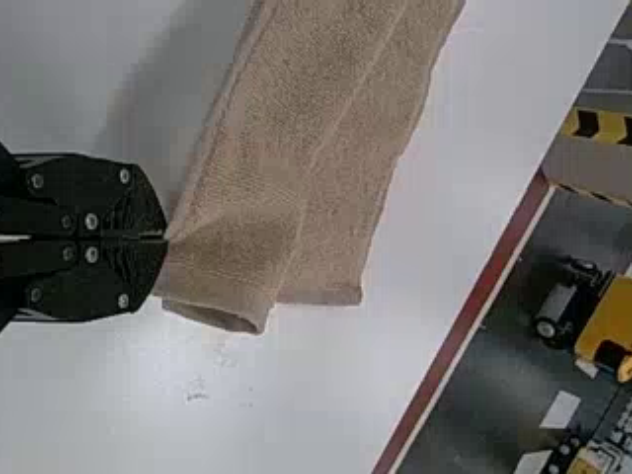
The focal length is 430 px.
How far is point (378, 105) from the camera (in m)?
0.324
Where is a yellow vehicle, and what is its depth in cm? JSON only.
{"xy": [605, 313], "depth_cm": 329.2}
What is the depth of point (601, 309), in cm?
332.1
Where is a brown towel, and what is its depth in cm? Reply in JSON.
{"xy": [315, 115], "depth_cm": 28.0}
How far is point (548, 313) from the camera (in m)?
3.756
